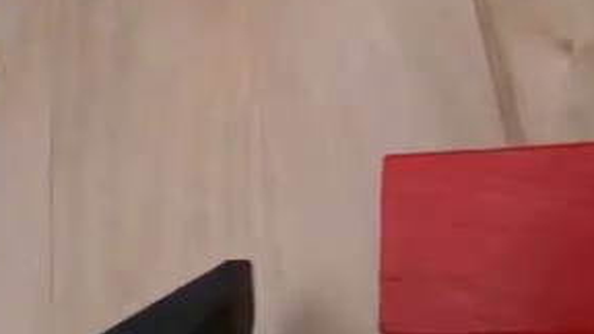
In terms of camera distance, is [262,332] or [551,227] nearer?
[551,227]

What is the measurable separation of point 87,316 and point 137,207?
2.3cm

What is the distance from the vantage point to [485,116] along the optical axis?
4.91 inches

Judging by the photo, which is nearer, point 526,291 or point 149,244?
point 526,291

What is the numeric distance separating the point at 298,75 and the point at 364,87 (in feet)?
0.047

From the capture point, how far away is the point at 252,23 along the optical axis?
0.146m

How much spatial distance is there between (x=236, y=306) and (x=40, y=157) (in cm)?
7.5

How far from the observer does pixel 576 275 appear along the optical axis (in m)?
0.087

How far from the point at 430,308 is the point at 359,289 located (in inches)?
1.22

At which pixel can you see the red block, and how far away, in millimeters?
[506, 244], 91 millimeters

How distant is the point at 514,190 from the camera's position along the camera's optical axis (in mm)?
92

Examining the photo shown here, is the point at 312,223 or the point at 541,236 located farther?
the point at 312,223

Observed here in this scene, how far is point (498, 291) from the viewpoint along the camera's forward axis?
0.089m

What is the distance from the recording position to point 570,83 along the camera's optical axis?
0.122m

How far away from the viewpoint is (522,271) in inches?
3.50

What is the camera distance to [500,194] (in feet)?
0.305

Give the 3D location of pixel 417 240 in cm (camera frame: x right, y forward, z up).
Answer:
(1.8, 9.5, -1.1)

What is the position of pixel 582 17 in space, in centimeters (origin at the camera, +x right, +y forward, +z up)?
(5.6, 12.5, 2.9)
